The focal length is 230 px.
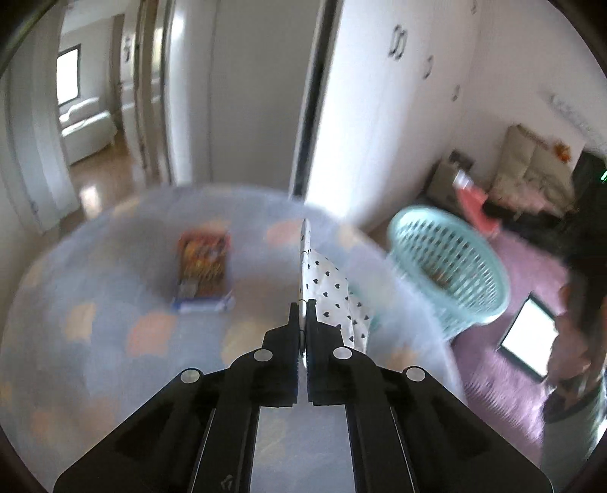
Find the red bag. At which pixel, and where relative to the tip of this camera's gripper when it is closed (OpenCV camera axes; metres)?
(476, 207), offset (0.166, -0.077, 0.046)

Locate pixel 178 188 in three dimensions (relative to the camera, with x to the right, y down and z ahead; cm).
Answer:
(-18.6, -9.4, 30.6)

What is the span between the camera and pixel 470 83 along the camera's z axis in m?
1.28

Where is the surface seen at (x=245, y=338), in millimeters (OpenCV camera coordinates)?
(-49, 75, 187)

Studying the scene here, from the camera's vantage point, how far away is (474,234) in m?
0.41

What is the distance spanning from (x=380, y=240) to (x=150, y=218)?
1394 mm

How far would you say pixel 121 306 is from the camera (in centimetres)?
17.4

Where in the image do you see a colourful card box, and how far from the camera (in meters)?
(203, 266), 0.207 meters

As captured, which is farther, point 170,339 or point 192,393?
point 170,339

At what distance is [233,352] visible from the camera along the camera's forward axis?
17.6 centimetres

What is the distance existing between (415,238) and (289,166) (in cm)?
39.0

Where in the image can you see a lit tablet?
[529,338]

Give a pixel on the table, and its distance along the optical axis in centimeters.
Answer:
(114, 341), 14.8 centimeters

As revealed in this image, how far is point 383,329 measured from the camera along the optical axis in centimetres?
21.5

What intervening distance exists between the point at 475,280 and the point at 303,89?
599mm

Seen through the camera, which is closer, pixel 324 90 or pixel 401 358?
pixel 401 358

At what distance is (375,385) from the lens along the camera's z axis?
6.2cm

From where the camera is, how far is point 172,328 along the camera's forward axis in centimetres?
17.6

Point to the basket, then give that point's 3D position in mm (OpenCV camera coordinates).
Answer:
(447, 266), at (344, 35, 479)

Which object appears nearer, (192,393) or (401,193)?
(192,393)

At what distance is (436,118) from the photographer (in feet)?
3.91

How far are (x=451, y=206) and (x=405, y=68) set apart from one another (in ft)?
5.04
